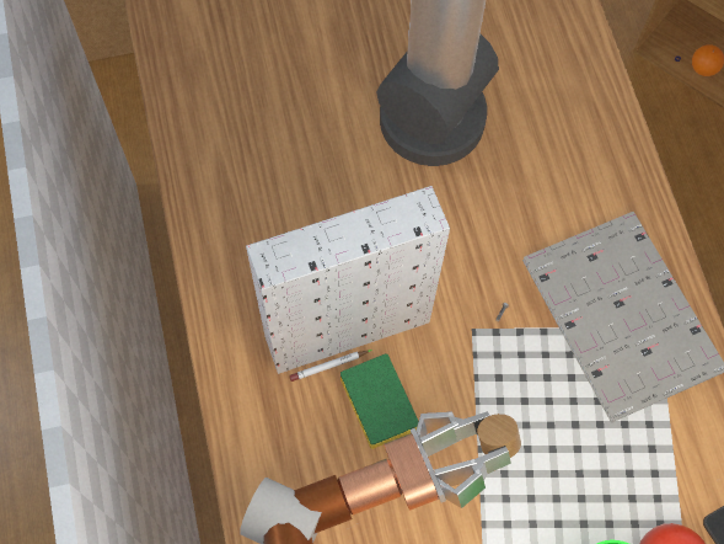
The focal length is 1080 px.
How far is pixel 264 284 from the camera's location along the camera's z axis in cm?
107.6

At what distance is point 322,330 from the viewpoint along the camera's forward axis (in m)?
1.25

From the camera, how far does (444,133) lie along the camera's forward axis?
1.36 metres

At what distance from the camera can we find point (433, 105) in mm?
1321

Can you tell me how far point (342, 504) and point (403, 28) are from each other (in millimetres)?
712

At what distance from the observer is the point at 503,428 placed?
1.18 meters

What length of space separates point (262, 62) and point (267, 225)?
0.25 meters

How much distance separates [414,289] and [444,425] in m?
0.16

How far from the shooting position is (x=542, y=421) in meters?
1.32

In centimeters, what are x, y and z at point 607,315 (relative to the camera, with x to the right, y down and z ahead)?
(30.9, 5.5, 136.5)

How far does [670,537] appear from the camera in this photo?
47.37 inches

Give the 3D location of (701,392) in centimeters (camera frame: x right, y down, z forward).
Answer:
(41.8, 14.8, 133.9)

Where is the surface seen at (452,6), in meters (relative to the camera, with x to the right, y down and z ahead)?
(0.098, -0.287, 1.178)

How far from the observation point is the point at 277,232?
1.41 metres

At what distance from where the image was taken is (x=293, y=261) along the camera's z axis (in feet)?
3.56
